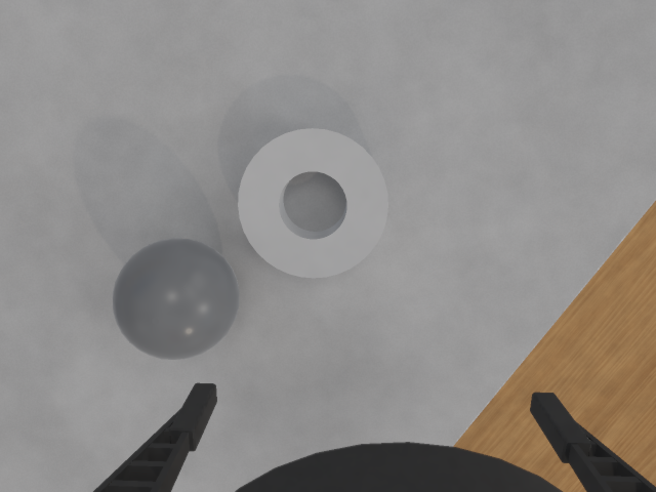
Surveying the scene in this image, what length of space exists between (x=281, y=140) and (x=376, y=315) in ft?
0.343

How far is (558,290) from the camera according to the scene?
24.5 cm

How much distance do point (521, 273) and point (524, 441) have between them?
3.520ft

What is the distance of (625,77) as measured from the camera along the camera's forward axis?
0.221 meters

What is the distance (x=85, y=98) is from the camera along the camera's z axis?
0.228 meters

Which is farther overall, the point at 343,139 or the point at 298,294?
the point at 298,294

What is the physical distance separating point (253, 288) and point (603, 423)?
3.906ft

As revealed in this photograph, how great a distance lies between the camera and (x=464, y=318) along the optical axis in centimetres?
25.0

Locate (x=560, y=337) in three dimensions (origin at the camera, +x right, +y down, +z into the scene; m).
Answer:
(0.534, 0.211, 1.073)

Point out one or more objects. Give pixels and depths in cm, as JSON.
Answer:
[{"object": "ball", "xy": [175, 298], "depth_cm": 19.3}]

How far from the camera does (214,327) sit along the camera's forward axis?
8.05 inches

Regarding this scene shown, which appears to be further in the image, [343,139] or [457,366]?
[457,366]

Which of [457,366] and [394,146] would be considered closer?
[394,146]

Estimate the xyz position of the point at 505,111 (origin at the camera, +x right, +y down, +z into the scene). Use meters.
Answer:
(0.086, -0.065, 0.225)

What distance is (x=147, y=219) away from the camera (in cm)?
24.1

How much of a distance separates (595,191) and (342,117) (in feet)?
0.430

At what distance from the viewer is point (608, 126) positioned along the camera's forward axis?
8.90 inches

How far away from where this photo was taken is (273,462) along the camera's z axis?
0.272 meters
